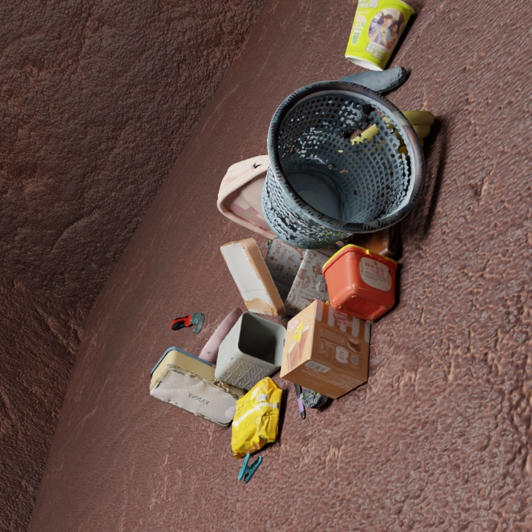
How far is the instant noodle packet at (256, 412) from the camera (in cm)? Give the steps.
Opposite edges: (261, 379), (253, 452)
Real size across the line of sight: about 12.0 cm
Apparent size = sqrt((261 - 253)^2 + (452 - 379)^2) = 73 px
Focal length: about 680 px
Depth = focal length * real size / apparent size = 680 * 12.0 / 73 = 111.8 cm
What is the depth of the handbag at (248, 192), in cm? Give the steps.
Opposite edges: (266, 155), (266, 237)
Real size across the line of sight: about 15.0 cm
Apparent size = 237 - 155 = 82 px
Depth = focal length * real size / apparent size = 680 * 15.0 / 82 = 124.4 cm
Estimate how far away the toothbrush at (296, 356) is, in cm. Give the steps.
Opposite edges: (296, 341), (301, 418)
Real size across the line of sight: about 12.5 cm
Apparent size = sqrt((301 - 296)^2 + (418 - 341)^2) = 77 px
Depth = focal length * real size / apparent size = 680 * 12.5 / 77 = 110.4 cm
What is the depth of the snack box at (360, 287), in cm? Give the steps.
Opposite edges: (359, 246), (359, 318)
Real size across the line of sight: about 9.9 cm
Apparent size = 318 - 246 = 72 px
Depth = focal length * real size / apparent size = 680 * 9.9 / 72 = 93.5 cm
